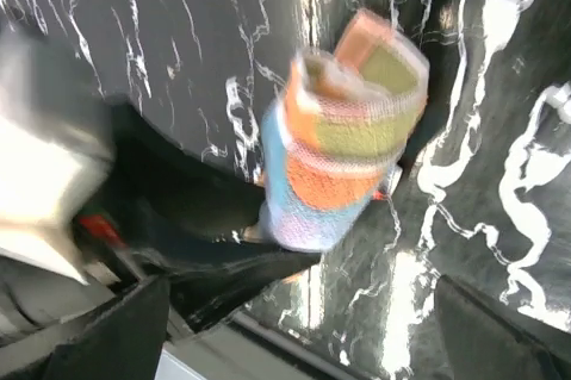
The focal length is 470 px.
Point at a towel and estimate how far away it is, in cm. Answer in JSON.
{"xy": [340, 124], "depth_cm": 17.4}
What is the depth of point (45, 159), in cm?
13.0
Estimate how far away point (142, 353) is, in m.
0.122
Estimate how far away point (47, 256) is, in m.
0.157
